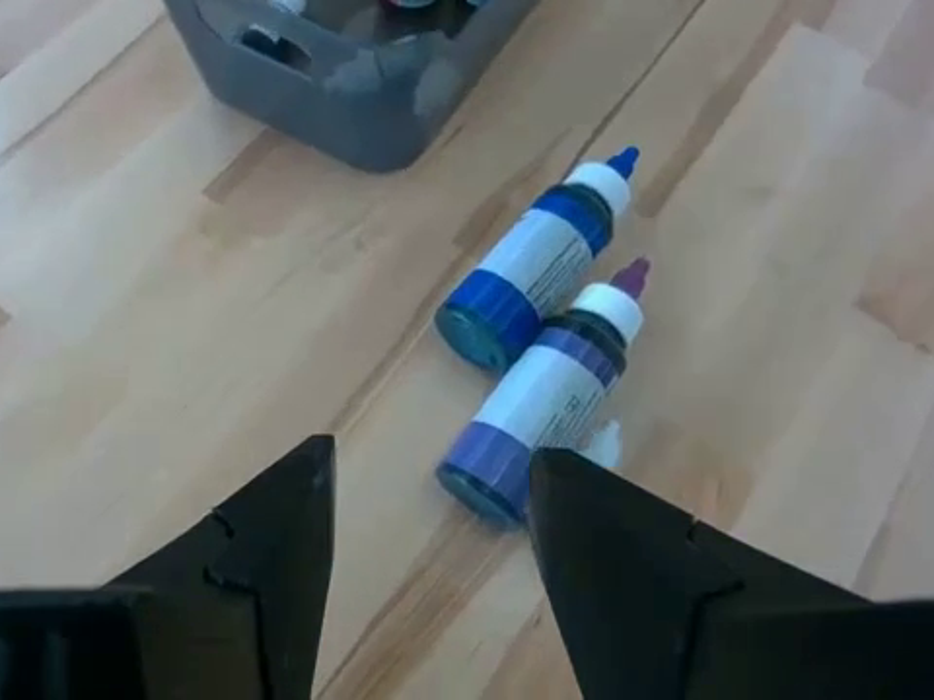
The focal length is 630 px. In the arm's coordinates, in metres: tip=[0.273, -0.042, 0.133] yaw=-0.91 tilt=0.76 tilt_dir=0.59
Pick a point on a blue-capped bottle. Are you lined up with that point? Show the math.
Blue-capped bottle: at (539, 263)
Going straight down, the gripper lands at: (384, 555)
Gap right in the picture ≈ 0.058 m
Gap up in the picture ≈ 0.103 m
Picture right, in the arm's axes = (cos(yaw), sin(yaw)) = (cos(-0.91), sin(-0.91)) = (0.614, -0.790)
Picture up, in the arm's axes = (-sin(yaw), cos(yaw)) = (0.790, 0.614)
Move = gap right · picture right + gap up · picture up = 0.058 · (0.614, -0.790) + 0.103 · (0.790, 0.614) = (0.117, 0.017) m
New position = tip + move = (0.273, -0.042) + (0.117, 0.017) = (0.390, -0.025) m
Length of the move = √(0.117² + 0.017²) = 0.118 m
Lined up (within 0.02 m)? 0.118 ≥ 0.02, so no
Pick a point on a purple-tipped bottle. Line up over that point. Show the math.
Purple-tipped bottle: at (547, 391)
Going straight down, the gripper lands at: (384, 555)
Gap right in the picture ≈ 0.056 m
Gap up in the picture ≈ 0.052 m
Picture right, in the arm's axes = (cos(yaw), sin(yaw)) = (cos(-0.91), sin(-0.91)) = (0.614, -0.790)
Picture up, in the arm's axes = (-sin(yaw), cos(yaw)) = (0.790, 0.614)
Move = gap right · picture right + gap up · picture up = 0.056 · (0.614, -0.790) + 0.052 · (0.790, 0.614) = (0.075, -0.012) m
New position = tip + move = (0.273, -0.042) + (0.075, -0.012) = (0.348, -0.054) m
Length of the move = √(0.075² + (-0.012)²) = 0.076 m
Lined up before the move (within 0.02 m)? 0.076 ≥ 0.02, so no
